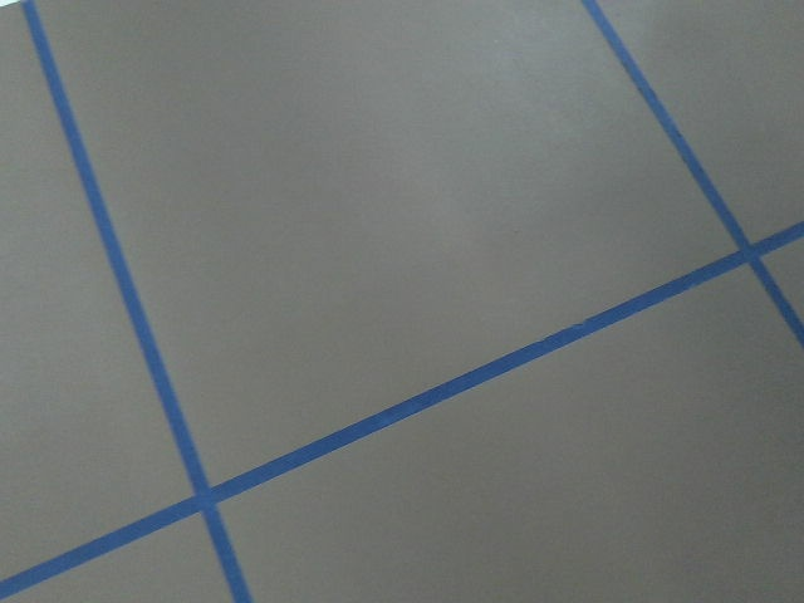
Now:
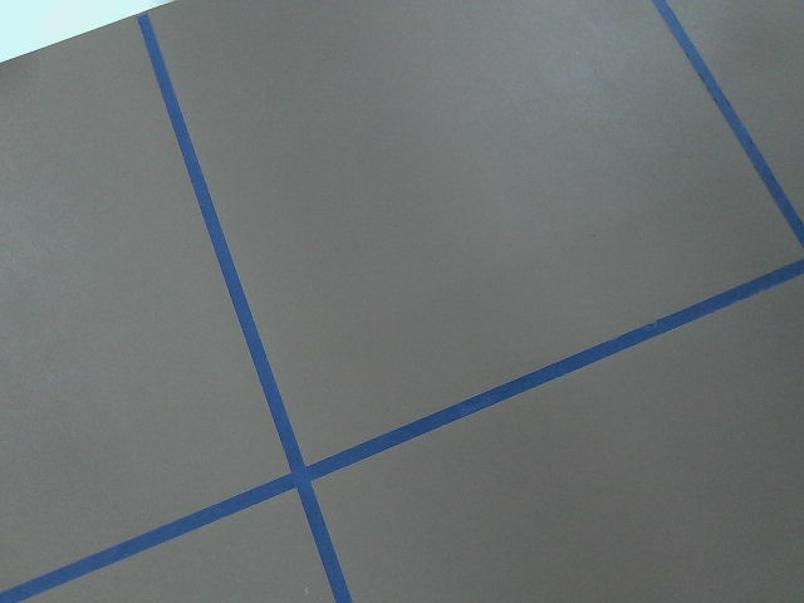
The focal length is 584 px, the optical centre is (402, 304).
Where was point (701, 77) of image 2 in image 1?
[626, 66]
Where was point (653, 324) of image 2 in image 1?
[581, 323]
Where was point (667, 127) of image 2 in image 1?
[592, 118]
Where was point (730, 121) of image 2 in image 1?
[656, 111]
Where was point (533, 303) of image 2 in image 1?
[455, 304]
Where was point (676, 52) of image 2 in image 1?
[600, 41]
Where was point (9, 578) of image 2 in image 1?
out of view
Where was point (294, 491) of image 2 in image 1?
[198, 515]
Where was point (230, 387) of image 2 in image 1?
[128, 404]
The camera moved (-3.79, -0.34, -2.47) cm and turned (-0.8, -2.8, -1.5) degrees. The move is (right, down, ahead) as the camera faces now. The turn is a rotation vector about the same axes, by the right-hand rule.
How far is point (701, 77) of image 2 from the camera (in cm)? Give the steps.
Same point in image 1: (626, 66)
Lens distortion: small
Corrected for the turn = (626, 66) rotated by (0.8, 2.8, 1.5) degrees = (667, 58)
Shift in x = 667 - 701 = -34 px
Pixels from centre = 667 - 402 = 265 px
Depth = (focal length * move right - pixels from centre * move ahead) / shift = (584 * (-3.79) - 265 * (-2.47)) / (-34) = (-2213.36 - (-654.55)) / (-34) = -1558.81 / (-34) = 45.8 cm
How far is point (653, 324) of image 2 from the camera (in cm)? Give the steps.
Same point in image 1: (581, 323)
Lens distortion: small
Corrected for the turn = (581, 323) rotated by (0.8, 2.8, 1.5) degrees = (612, 320)
Shift in x = 612 - 653 = -41 px
Pixels from centre = 612 - 402 = 210 px
Depth = (focal length * move right - pixels from centre * move ahead) / shift = (584 * (-3.79) - 210 * (-2.47)) / (-41) = (-2213.36 - (-518.7)) / (-41) = -1694.66 / (-41) = 41.3 cm
